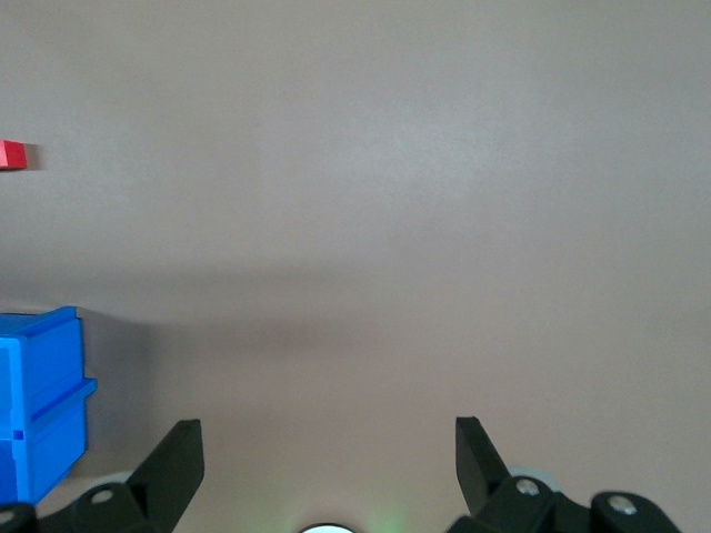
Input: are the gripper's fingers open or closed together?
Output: the fingers are open, with a wide gap between them.
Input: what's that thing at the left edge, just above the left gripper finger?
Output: it's a blue plastic bin or box, partly cut off by the edge of the picture.
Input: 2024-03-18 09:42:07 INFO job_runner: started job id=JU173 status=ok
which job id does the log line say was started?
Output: the log line says job JU173 was started.
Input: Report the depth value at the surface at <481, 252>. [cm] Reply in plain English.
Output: Looks like 64.4 cm.
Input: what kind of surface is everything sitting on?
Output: a plain, smooth greyish-beige surface
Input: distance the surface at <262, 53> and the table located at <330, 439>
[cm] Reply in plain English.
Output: Just about 59.2 cm.
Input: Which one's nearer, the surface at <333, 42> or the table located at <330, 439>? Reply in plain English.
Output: The surface at <333, 42>.
